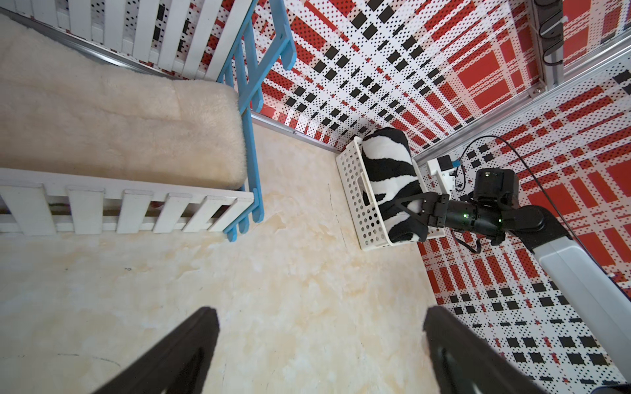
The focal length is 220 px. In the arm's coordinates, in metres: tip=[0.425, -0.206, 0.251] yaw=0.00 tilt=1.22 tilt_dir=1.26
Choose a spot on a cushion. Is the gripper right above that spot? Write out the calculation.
Cushion: pixel (119, 119)
Spot straight below the gripper: (178, 348)
Gap right in the picture ≈ -0.134 m
Gap up in the picture ≈ 0.177 m
Picture right, in the arm's axes = (cos(yaw), sin(yaw)) = (cos(0.00), sin(0.00)) = (1.000, 0.000)
Picture up, in the arm's axes = (-sin(yaw), cos(yaw)) = (0.000, 1.000)
Move = gap right × picture right + gap up × picture up = -0.134 × (1.000, 0.000) + 0.177 × (0.000, 1.000) = (-0.134, 0.177) m
New position = tip + move = (0.425, -0.206) + (-0.134, 0.177) = (0.291, -0.029) m
Length of the move = √((-0.134)² + 0.177²) = 0.222 m
Lined up (within 0.02 m)? 0.222 ≥ 0.02, so no
